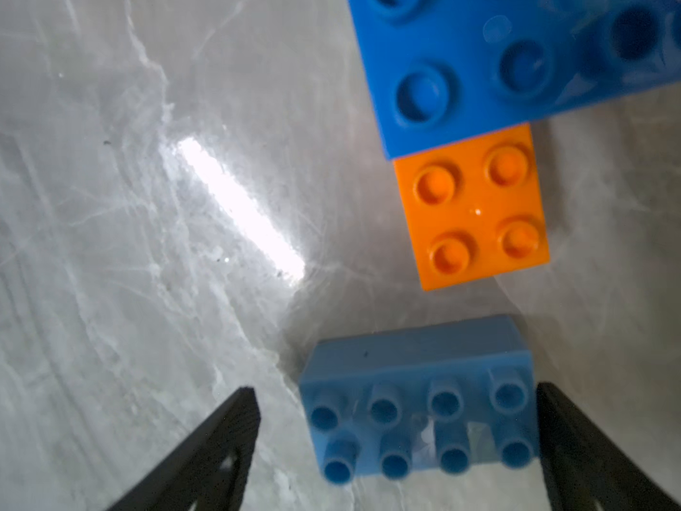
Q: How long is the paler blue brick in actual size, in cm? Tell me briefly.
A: 6.1cm.
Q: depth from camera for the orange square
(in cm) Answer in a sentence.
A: The orange square sits about 7.9cm away.
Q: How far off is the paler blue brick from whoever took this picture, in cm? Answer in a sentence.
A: That's 8.7cm.
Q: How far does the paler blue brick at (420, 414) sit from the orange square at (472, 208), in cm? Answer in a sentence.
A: I get 5.3cm.
